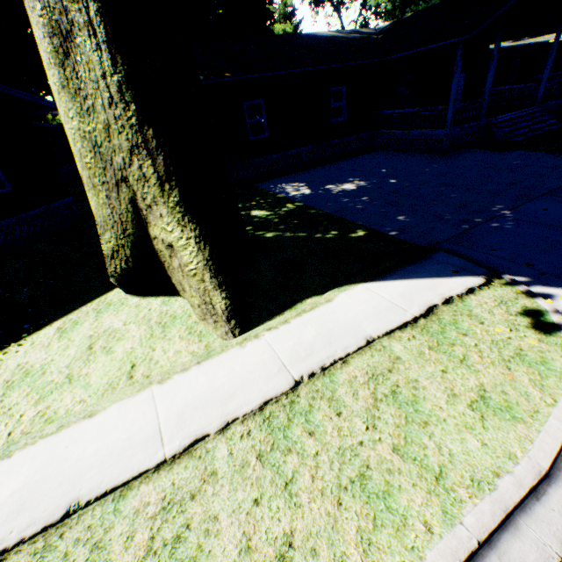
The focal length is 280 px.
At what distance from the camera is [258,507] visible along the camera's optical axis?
8.70ft

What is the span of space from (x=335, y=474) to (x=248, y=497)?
88cm

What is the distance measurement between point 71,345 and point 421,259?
23.4 feet

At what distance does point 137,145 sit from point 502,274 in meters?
6.80

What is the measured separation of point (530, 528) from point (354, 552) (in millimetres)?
1506

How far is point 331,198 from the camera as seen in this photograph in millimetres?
10531

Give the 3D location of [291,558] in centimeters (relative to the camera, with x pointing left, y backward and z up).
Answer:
(-9, -233, -230)

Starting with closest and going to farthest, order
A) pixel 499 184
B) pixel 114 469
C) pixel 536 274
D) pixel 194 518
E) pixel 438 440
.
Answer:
pixel 194 518, pixel 438 440, pixel 114 469, pixel 536 274, pixel 499 184

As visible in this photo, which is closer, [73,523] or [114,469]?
[73,523]

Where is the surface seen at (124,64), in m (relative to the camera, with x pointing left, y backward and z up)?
(2.39, -4.29, 3.30)

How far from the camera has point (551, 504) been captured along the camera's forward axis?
2467mm

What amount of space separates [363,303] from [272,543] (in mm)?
3512

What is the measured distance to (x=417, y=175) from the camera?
37.8ft

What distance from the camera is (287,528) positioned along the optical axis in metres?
2.50

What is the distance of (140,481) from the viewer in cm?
300

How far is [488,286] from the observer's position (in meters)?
4.86

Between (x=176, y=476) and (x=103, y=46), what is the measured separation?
592 centimetres

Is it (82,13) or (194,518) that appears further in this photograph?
(82,13)

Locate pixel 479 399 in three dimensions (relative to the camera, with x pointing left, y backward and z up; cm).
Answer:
(-228, -322, -136)

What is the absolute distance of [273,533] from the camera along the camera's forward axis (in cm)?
248

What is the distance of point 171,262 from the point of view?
5.46 m

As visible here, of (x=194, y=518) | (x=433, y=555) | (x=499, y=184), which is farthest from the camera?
(x=499, y=184)

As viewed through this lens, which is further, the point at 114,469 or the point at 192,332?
the point at 192,332
